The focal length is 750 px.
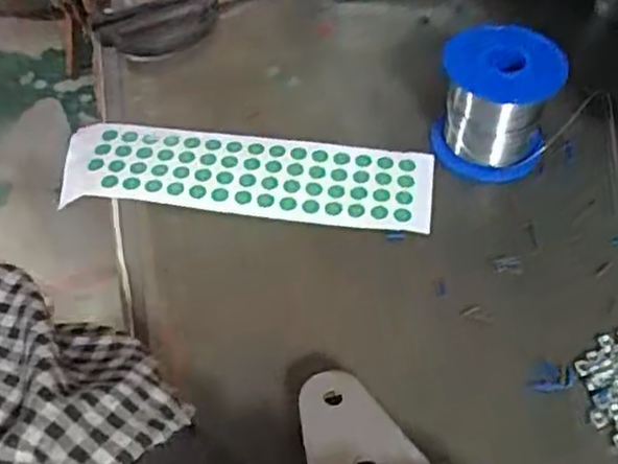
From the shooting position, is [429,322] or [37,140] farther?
[37,140]

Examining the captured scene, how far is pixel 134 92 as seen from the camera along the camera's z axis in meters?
0.504

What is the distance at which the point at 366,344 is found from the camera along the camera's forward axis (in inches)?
14.46

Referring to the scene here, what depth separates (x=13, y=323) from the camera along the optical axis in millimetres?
284

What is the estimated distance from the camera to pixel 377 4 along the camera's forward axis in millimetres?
534

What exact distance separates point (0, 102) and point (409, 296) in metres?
1.531

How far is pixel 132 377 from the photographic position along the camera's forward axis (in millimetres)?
268

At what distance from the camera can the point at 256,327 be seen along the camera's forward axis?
37.4 cm

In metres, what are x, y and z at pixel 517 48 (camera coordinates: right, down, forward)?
(0.113, -0.099, 0.407)

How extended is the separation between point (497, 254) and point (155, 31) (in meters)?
0.268

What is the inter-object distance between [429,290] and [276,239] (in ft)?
0.289

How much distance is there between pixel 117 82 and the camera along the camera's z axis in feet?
1.651

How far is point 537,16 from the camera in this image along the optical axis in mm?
552

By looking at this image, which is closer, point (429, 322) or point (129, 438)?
point (129, 438)

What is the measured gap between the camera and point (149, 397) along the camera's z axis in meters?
0.263

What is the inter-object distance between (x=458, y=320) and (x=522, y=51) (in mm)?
151

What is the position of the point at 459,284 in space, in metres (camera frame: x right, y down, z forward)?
(0.077, 0.027, 0.385)

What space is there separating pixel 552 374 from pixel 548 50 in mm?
174

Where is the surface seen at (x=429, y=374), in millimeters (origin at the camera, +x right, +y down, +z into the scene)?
(57, 68, 356)

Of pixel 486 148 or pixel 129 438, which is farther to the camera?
pixel 486 148

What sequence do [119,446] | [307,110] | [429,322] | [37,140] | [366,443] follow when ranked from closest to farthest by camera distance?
[119,446] < [366,443] < [429,322] < [307,110] < [37,140]

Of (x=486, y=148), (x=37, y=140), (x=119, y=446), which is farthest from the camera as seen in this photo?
(x=37, y=140)

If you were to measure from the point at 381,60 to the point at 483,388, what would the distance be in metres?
0.243
